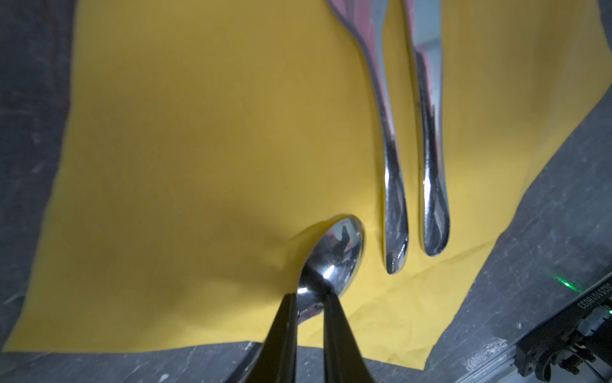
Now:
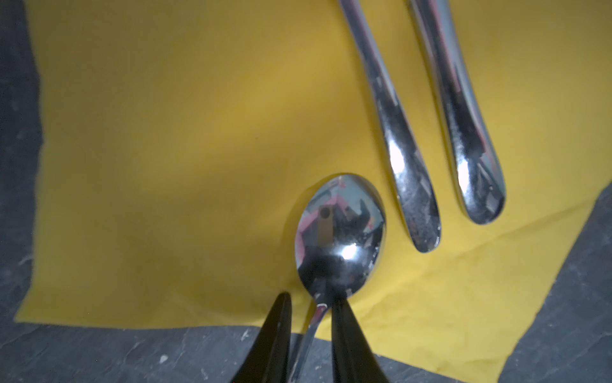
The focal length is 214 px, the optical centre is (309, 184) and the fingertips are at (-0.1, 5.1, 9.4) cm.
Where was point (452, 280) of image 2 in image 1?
[406, 293]
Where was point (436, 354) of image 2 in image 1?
[389, 348]
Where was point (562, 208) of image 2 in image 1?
[479, 244]
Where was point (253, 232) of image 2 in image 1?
[263, 261]
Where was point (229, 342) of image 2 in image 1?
[233, 353]
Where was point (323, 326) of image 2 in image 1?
[308, 336]
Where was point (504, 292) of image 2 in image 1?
[440, 299]
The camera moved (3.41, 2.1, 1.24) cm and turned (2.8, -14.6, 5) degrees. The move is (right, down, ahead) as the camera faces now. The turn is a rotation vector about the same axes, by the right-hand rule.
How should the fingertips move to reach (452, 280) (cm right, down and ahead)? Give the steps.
Same point in image 1: (406, 293)
Lens distortion: small
Without the rotation = (406, 293) rotated by (-2.8, 14.6, -5) degrees = (499, 315)
Parallax in x = 499 - 452 = 47 px
Pixels from centre = 499 - 309 = 190 px
Depth = (focal length · move right - pixels from centre · move ahead) / parallax = (214 · 3.41 - 190 · 1.24) / 47 = (729.74 - 235.6) / 47 = 494.14 / 47 = 10.5 cm
Right of the camera ≈ 7.0 cm
Down from the camera ≈ 4.4 cm
From the fingertips = (right, down, depth) - fingertips = (7.0, 4.4, 10.5) - (-0.1, 5.1, 9.4) = (7.1, -0.7, 1.1) cm
Is that point where the fingertips would close? no
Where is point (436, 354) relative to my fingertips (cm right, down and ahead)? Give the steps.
Same point in image 1: (389, 348)
Lens distortion: small
Without the rotation = (389, 348) rotated by (-2.8, 14.6, -5) degrees = (484, 382)
Parallax in x = 484 - 436 = 48 px
Pixels from centre = 484 - 309 = 175 px
Depth = (focal length · move right - pixels from centre · move ahead) / parallax = (214 · 3.41 - 175 · 1.24) / 48 = (729.74 - 217) / 48 = 512.74 / 48 = 10.7 cm
Right of the camera ≈ 6.4 cm
Down from the camera ≈ 7.9 cm
From the fingertips = (right, down, depth) - fingertips = (6.4, 7.9, 10.7) - (-0.1, 5.1, 9.4) = (6.5, 2.8, 1.3) cm
Is that point where the fingertips would close? no
